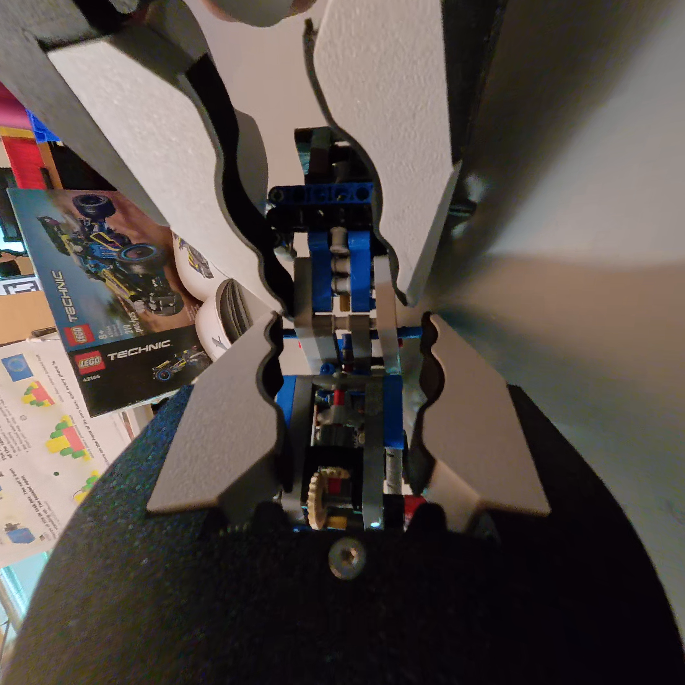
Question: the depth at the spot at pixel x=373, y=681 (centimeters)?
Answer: 3.8 centimeters

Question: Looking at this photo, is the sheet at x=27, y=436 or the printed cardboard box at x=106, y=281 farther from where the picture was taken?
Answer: The sheet

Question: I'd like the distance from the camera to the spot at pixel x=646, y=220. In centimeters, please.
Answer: 8.8 centimeters

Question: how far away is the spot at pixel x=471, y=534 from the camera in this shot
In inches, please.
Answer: 2.6 inches

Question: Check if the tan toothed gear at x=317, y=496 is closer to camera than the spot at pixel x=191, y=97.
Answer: No

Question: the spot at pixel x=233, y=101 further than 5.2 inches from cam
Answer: Yes

